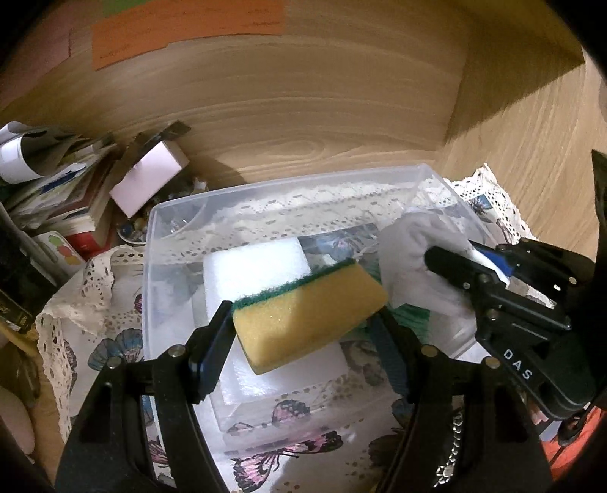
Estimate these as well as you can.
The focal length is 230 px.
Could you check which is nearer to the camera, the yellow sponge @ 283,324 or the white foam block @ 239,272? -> The yellow sponge.
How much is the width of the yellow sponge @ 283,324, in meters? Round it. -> About 0.03 m.
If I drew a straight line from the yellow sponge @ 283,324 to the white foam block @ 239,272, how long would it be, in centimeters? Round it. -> About 9 cm.
